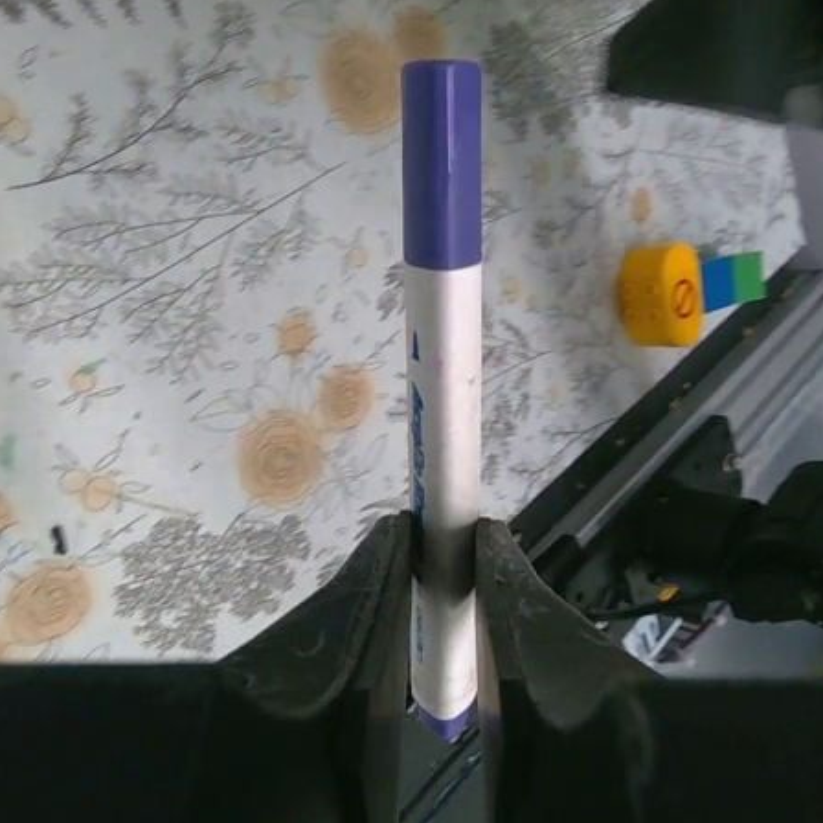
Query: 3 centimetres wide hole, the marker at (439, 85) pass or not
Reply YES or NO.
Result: YES
